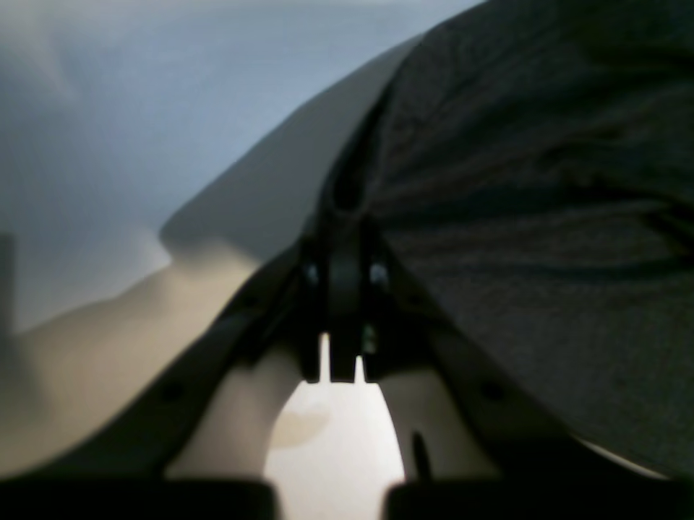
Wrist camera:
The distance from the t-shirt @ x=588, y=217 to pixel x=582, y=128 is 3.3 centimeters.
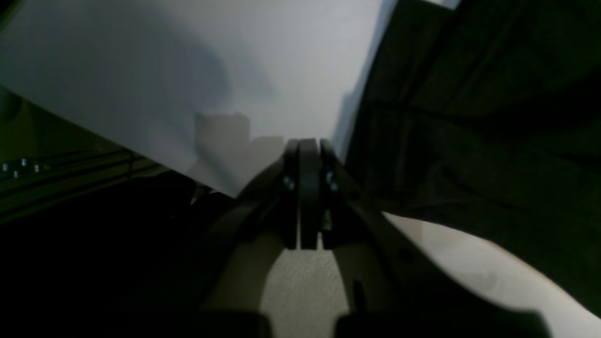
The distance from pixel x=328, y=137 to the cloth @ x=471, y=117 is 8.8 centimeters.
